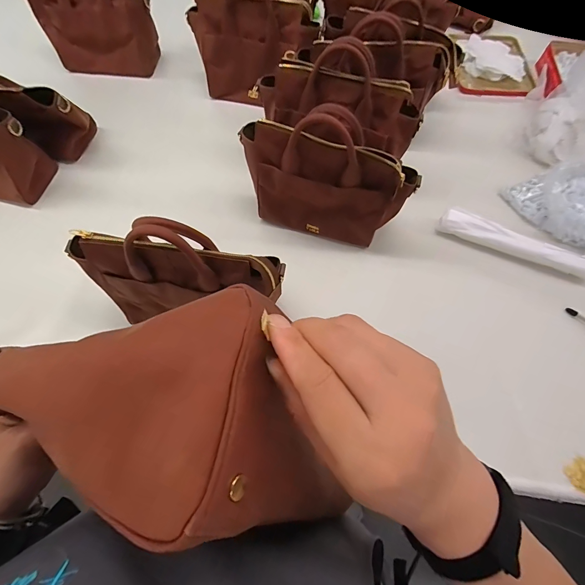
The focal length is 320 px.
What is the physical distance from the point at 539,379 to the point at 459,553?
0.51 metres

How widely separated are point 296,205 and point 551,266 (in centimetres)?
50.6

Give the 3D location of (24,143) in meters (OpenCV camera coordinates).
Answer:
(-0.524, -0.292, 0.628)

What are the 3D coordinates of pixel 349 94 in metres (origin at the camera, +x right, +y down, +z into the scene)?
(0.103, -0.359, 0.582)

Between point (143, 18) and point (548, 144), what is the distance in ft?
3.32

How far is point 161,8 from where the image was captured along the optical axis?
1.12 meters

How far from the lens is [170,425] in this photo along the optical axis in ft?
0.44

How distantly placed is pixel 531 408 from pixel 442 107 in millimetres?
693

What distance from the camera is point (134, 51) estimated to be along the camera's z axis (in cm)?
83.8

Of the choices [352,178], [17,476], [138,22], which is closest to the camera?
[17,476]

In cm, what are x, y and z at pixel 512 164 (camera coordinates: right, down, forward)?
(52.2, -30.4, 76.3)

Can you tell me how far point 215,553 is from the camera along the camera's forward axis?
0.20 metres

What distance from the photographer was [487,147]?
0.78m

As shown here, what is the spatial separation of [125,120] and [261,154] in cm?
49.7

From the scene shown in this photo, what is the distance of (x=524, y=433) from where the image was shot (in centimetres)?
53.7

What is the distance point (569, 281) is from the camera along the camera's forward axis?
615mm

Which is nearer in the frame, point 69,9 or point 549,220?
point 549,220

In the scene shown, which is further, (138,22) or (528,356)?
(138,22)

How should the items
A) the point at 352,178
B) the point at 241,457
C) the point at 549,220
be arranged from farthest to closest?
the point at 549,220, the point at 352,178, the point at 241,457

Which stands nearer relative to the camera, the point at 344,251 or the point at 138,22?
the point at 344,251

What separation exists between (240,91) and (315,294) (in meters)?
0.56

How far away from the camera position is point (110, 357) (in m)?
0.15

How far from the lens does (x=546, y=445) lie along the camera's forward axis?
519mm
